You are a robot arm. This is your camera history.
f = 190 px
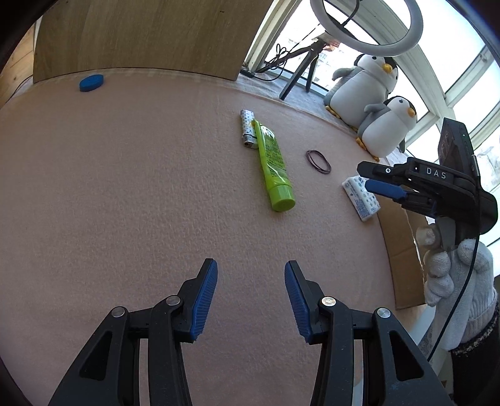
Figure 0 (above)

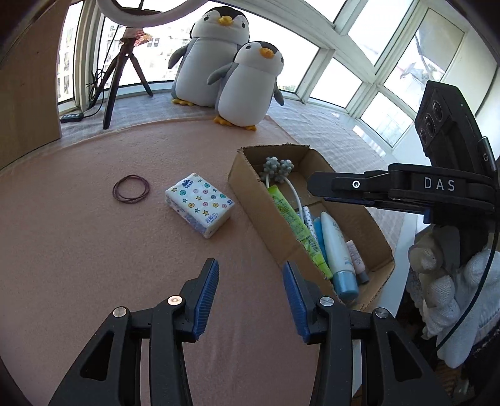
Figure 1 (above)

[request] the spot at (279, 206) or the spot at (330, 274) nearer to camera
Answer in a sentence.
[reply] The nearer to the camera, of the spot at (279, 206) and the spot at (330, 274), is the spot at (330, 274).
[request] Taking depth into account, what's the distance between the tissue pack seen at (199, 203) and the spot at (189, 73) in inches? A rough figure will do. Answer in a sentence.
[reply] The estimated distance from the spot at (189, 73) to the tissue pack seen at (199, 203) is 14 in.
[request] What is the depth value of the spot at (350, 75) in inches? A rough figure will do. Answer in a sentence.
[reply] From the viewpoint of this photo, the spot at (350, 75) is 35 in away.
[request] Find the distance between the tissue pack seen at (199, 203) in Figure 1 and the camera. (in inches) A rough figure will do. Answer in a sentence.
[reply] From the lens, the tissue pack seen at (199, 203) in Figure 1 is about 9 in away.
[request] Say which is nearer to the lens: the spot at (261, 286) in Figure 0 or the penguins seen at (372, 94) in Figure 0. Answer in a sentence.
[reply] When the spot at (261, 286) in Figure 0 and the penguins seen at (372, 94) in Figure 0 are compared by distance to the camera, the closer is the spot at (261, 286) in Figure 0.
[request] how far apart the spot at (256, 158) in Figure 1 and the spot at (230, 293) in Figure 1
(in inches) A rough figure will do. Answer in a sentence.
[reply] A straight line from the spot at (256, 158) in Figure 1 to the spot at (230, 293) in Figure 1 would be 8 in long.
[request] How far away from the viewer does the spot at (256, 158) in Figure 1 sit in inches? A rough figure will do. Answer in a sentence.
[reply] The distance from the camera to the spot at (256, 158) in Figure 1 is 11 in.
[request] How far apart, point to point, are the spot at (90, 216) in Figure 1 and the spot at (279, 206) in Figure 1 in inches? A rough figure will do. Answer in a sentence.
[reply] As the crow flies, the spot at (90, 216) in Figure 1 to the spot at (279, 206) in Figure 1 is 10 in.
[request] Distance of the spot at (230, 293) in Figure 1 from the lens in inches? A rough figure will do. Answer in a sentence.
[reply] The range from the camera to the spot at (230, 293) in Figure 1 is 8 in.
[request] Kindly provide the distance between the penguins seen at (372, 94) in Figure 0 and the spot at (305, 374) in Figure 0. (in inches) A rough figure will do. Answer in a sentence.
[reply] The Euclidean distance from the penguins seen at (372, 94) in Figure 0 to the spot at (305, 374) in Figure 0 measures 25 in.
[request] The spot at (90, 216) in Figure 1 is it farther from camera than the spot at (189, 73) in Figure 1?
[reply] No
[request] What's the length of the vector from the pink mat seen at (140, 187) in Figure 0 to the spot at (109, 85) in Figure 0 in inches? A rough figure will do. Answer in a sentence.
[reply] The actual distance between the pink mat seen at (140, 187) in Figure 0 and the spot at (109, 85) in Figure 0 is close to 10 in.
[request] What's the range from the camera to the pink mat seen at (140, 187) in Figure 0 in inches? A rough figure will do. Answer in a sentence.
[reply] The scene depth at the pink mat seen at (140, 187) in Figure 0 is 7 in.
